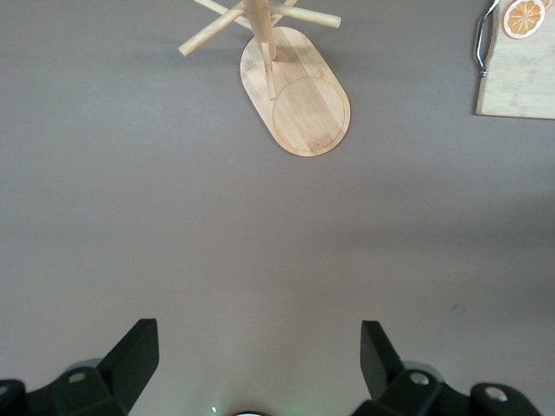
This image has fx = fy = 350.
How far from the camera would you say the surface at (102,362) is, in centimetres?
Its depth is about 11.7 cm.

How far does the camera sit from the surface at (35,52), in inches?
The camera is 22.7 in from the surface at (35,52).

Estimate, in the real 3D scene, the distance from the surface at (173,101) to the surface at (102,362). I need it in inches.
About 21.1 in, straight-line.

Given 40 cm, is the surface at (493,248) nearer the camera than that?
No.

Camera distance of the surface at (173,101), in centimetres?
58.6 cm from the camera.

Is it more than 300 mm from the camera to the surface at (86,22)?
Yes.

